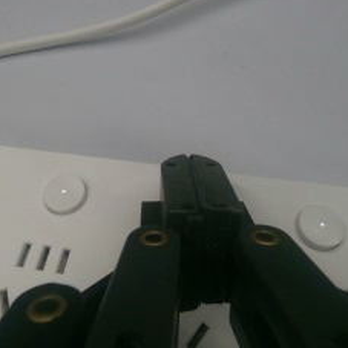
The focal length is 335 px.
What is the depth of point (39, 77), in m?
0.196
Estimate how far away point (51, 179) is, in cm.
11.8
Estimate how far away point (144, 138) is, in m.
0.169
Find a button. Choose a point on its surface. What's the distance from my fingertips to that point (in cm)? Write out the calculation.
Where the fingertips would meet: at (177, 183), depth ~ 11.2 cm
Button: at (65, 192), depth ~ 11.6 cm
Forward = object depth - fingertip depth = 11.6 - 11.2 = 0.4 cm
Right of the fingertips ~ -3.9 cm
Down from the fingertips ~ 0.3 cm
Distance = sqrt(forward**2 + right**2 + down**2) = sqrt(0.4**2 + (-3.9)**2 + 0.3**2) = 3.9 cm
